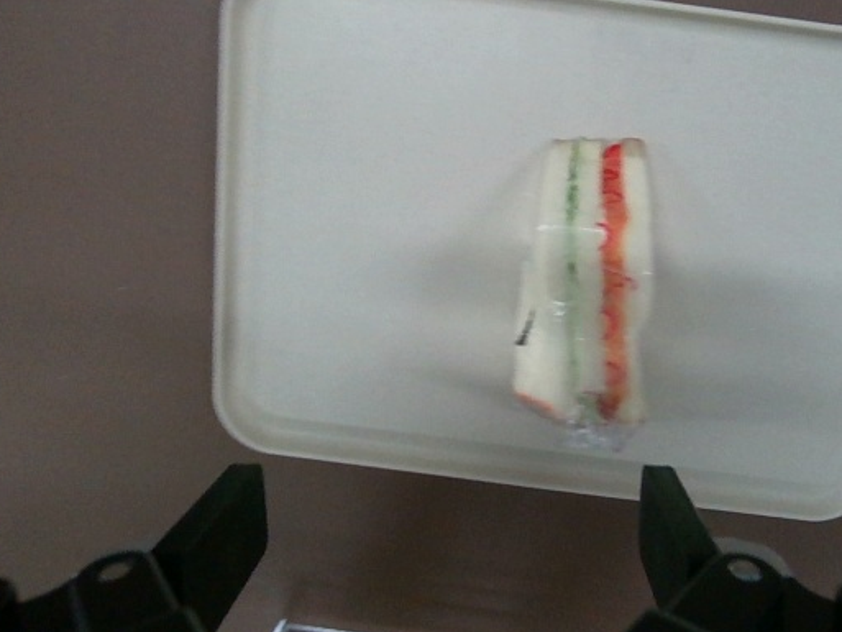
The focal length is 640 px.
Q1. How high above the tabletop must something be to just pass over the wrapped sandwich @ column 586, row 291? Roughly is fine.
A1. 0.07 meters

